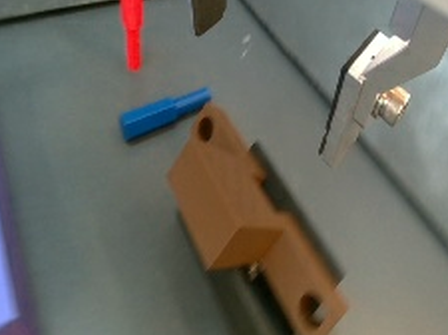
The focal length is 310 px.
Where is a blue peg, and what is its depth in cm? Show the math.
Position in the image: (164, 116)
Endpoints: (122, 129), (210, 97)
Span in the image = sqrt((210 - 122)^2 + (129 - 97)^2) = 94 px
Actual span: about 10.0 cm
Distance from the camera = focal length * actual span / span in the image = 310 * 10.0 / 94 = 33.0 cm
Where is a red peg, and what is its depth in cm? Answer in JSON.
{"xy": [132, 10], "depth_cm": 33.0}
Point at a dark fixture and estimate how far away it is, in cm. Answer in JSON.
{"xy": [251, 316], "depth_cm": 20.3}
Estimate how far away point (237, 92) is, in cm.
39.3
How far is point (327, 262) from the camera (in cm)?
25.2
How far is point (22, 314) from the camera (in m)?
0.19
